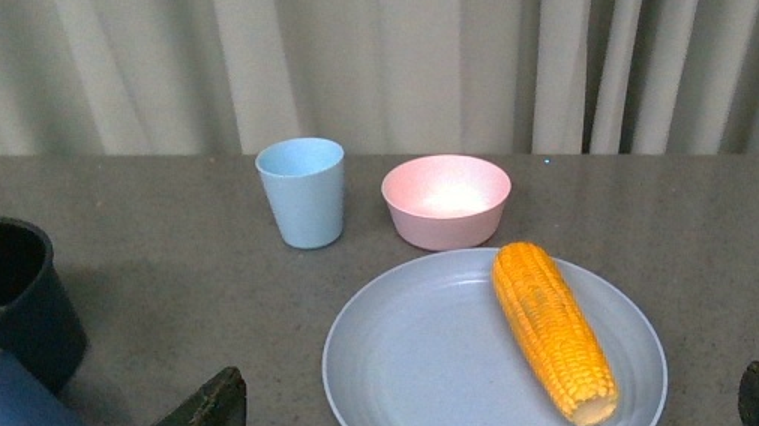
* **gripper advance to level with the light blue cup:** 39 centimetres
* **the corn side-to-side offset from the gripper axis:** right 6 centimetres
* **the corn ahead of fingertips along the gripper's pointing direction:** 23 centimetres
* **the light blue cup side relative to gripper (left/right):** left
